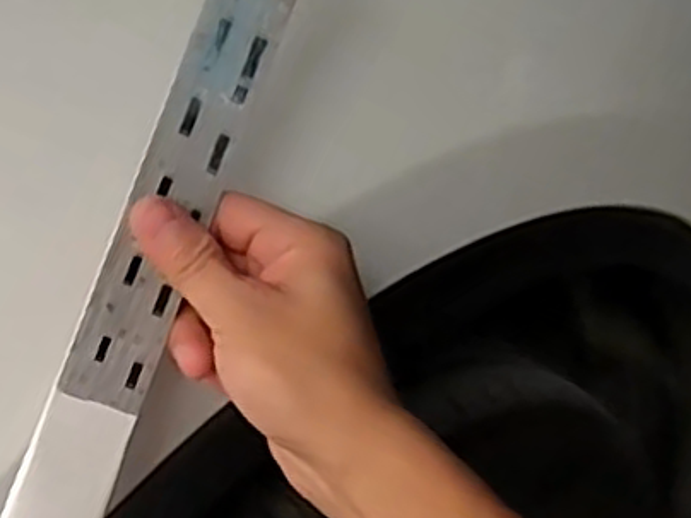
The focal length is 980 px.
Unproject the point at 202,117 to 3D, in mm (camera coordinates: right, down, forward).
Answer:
(-52, -52, 367)

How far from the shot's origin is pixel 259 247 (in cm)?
36.3

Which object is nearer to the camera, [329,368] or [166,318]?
[329,368]

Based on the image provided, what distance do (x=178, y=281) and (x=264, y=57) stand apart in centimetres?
9.2

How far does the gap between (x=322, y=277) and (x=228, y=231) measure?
0.149 feet

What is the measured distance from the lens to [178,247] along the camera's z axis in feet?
1.15

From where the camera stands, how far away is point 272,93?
0.43m

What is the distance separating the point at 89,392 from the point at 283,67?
0.532ft

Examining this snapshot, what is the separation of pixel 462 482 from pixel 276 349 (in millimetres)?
77

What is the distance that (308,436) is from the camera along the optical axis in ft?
1.08

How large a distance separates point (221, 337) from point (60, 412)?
2.54 inches

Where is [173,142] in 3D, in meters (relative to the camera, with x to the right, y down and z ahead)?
(-0.063, -0.042, 0.365)

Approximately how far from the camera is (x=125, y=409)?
36.1 centimetres

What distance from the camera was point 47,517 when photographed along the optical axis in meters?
0.35

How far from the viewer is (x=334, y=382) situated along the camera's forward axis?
0.33m

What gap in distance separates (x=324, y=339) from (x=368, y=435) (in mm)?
36

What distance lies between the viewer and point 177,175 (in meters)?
0.36

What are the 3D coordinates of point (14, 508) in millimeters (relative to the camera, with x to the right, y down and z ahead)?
(-117, 88, 347)

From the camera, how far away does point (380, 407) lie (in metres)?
0.33
